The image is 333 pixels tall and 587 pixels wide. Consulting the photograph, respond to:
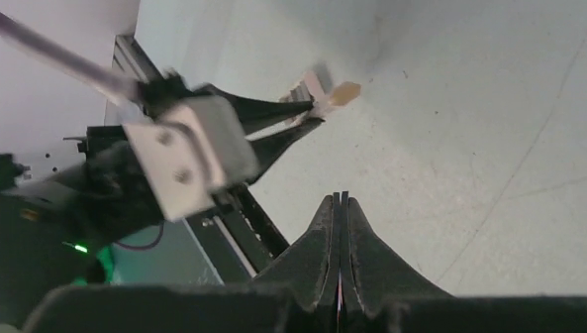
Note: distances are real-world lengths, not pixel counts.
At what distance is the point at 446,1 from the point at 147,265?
73.0 cm

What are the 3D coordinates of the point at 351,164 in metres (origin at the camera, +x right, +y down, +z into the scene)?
(0.056, -0.002, 0.405)

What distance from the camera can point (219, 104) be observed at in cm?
20.0

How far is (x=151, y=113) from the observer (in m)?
0.196

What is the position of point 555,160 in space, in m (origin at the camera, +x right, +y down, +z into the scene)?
(0.172, -0.004, 0.260)

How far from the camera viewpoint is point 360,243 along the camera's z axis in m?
0.097

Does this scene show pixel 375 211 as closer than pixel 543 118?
No

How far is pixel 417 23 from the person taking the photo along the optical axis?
0.330 meters

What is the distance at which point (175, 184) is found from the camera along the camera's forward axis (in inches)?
7.82

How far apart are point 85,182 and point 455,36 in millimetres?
268

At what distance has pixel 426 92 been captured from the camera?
0.331 m

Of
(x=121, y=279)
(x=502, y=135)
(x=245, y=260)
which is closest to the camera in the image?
(x=502, y=135)

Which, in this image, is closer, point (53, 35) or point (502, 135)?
point (502, 135)

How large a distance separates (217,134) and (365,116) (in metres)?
0.218

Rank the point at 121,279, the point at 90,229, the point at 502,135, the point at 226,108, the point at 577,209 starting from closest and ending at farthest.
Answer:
the point at 226,108, the point at 90,229, the point at 577,209, the point at 502,135, the point at 121,279

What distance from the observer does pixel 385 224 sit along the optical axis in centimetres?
38.1

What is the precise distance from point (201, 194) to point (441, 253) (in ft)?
0.729

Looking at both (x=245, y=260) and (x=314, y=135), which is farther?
(x=245, y=260)

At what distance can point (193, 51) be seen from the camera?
24.43 inches

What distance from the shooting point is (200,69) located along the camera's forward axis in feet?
2.012

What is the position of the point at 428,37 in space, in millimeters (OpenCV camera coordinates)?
(106, -102, 324)

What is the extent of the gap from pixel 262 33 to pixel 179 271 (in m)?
0.432

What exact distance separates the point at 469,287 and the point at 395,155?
0.123m
